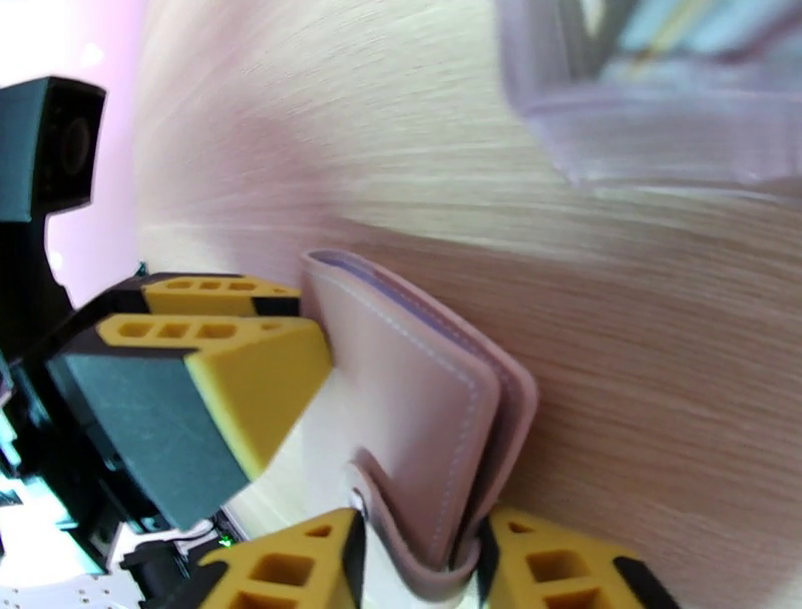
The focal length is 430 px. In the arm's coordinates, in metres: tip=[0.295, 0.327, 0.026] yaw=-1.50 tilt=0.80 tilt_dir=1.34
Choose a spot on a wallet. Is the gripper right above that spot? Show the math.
Wallet: pixel (416, 424)
Where the gripper would land: (423, 523)
Error right in the image ≈ -0.002 m
Error up in the image ≈ 0.026 m
Image right, in the arm's axes = (cos(yaw), sin(yaw)) = (cos(-1.50), sin(-1.50)) = (0.071, -0.997)
Image up, in the arm's axes = (-sin(yaw), cos(yaw)) = (0.997, 0.071)
Move = error right · image right + error up · image up = -0.002 · (0.071, -0.997) + 0.026 · (0.997, 0.071) = (0.026, 0.004) m
Target = tip + move = (0.295, 0.327) + (0.026, 0.004) = (0.321, 0.331) m
Length of the move = √(0.026² + 0.004²) = 0.026 m
Lined up (within 0.02 m)? 0.026 ≥ 0.02, so no
